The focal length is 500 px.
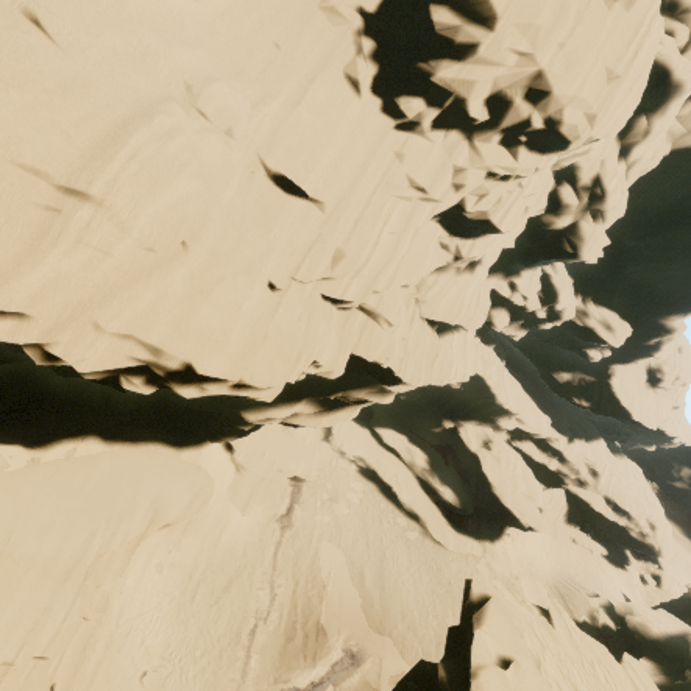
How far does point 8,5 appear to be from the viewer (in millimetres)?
6443

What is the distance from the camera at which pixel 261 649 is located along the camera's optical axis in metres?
24.5

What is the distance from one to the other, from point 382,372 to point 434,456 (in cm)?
2373

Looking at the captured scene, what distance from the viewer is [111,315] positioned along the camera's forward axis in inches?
310

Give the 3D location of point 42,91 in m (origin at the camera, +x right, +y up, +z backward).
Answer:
(-3.76, 3.19, -6.57)

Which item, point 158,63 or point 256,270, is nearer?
point 158,63

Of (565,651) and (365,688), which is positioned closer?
(565,651)

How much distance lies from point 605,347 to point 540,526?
1937 cm

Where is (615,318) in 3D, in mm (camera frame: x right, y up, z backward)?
(23215, 2293, -40901)

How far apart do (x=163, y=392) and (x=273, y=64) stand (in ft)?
56.5

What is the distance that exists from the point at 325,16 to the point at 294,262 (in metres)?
6.45

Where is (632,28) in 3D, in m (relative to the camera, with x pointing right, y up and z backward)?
(9.88, 10.88, -16.22)

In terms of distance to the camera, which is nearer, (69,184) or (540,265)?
(69,184)

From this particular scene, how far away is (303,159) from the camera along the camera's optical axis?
41.1ft

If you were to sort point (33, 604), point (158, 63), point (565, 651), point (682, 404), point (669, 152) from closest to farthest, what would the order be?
point (158, 63) < point (565, 651) < point (33, 604) < point (669, 152) < point (682, 404)

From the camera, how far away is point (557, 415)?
48840 mm

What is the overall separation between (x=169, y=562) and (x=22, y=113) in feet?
76.9

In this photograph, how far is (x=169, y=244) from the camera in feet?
27.7

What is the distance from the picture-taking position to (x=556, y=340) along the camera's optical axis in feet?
152

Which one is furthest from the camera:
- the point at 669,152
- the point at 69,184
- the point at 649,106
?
the point at 669,152

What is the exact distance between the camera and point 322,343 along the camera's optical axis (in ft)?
43.4

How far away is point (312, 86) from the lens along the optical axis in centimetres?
1313

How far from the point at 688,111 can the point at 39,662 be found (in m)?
40.5
